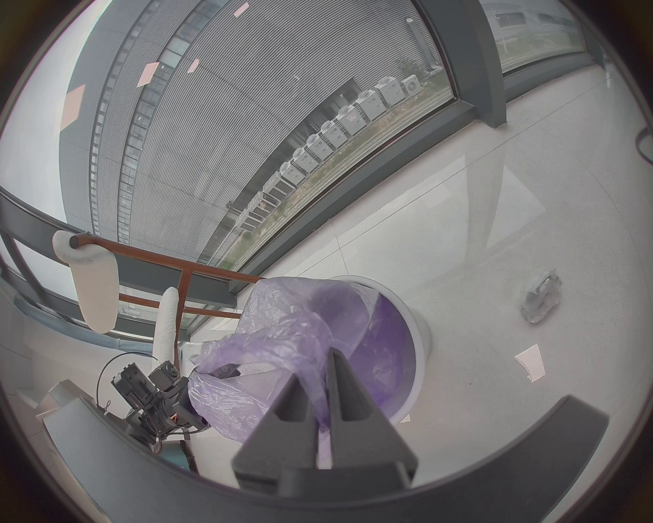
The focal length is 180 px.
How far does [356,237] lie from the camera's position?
1.762ft

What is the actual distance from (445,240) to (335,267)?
0.325 metres

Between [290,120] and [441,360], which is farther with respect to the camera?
[290,120]

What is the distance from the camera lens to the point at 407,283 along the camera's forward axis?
0.402 meters

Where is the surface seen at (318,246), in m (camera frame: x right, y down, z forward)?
(-0.024, -0.058, 0.633)

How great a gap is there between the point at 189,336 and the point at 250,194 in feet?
6.058

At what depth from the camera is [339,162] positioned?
548 millimetres

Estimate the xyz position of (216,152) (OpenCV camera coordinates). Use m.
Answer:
(-0.333, -0.338, 0.430)

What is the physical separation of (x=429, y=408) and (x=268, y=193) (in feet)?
2.599

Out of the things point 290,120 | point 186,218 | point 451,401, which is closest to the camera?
point 451,401

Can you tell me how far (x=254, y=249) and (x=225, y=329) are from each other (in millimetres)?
576

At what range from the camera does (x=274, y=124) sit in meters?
0.407

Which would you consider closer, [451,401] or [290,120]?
[451,401]

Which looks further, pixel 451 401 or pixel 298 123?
pixel 298 123

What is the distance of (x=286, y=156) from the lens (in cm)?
50.0

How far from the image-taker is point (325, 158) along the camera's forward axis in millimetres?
530

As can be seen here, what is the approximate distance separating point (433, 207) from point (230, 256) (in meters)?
0.899

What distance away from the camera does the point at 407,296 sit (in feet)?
1.287

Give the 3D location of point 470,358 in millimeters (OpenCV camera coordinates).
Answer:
(295, 195, 266)

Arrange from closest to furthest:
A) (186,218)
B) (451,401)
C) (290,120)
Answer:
(451,401)
(290,120)
(186,218)

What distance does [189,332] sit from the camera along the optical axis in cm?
151.6

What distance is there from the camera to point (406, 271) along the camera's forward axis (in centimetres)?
41.1

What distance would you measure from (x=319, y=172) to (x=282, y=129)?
0.192 m
